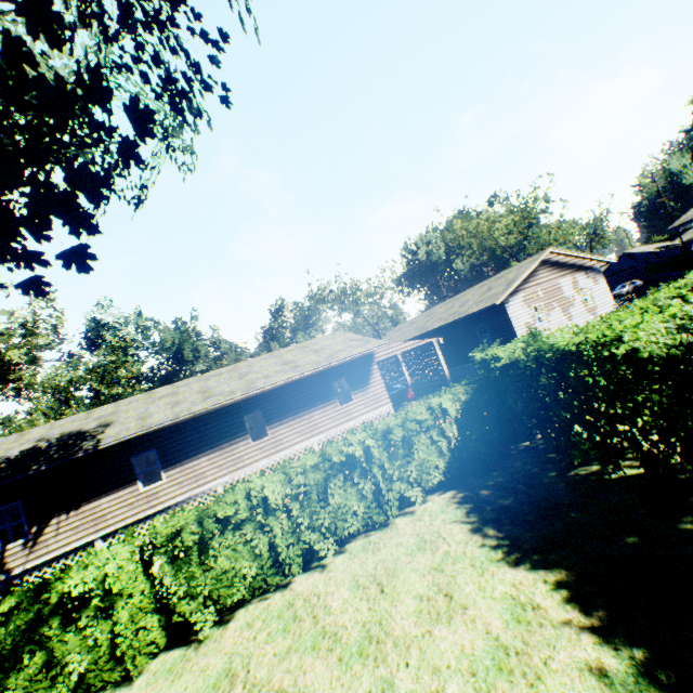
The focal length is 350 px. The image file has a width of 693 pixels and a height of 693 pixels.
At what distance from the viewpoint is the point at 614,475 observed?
6898 millimetres

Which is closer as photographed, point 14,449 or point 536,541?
point 536,541

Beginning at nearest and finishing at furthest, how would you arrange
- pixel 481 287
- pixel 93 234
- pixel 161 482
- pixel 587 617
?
pixel 587 617 < pixel 93 234 < pixel 161 482 < pixel 481 287

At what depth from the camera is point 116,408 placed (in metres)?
18.7

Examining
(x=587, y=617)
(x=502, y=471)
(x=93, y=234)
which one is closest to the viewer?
(x=587, y=617)

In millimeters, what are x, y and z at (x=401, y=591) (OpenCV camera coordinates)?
(927, 4158, 5875)

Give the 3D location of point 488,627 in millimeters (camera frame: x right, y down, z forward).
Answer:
(1881, 3713, 4578)

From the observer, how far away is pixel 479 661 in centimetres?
418

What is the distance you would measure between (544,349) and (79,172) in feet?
33.8

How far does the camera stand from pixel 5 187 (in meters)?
6.44

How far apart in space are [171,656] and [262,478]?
340 cm

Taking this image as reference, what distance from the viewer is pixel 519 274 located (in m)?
22.5

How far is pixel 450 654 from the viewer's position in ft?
14.4

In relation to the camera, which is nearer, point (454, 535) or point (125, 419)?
point (454, 535)

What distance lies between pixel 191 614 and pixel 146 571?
1.21 m

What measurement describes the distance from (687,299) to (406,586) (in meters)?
16.9

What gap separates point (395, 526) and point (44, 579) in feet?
22.8

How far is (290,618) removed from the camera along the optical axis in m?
6.25

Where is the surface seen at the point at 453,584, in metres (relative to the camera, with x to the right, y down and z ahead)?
(1.72, 3.84, 5.60)

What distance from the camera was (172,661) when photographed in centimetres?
630

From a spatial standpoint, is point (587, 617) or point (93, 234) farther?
point (93, 234)

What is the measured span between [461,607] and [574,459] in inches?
172

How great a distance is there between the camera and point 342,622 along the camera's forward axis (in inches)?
224
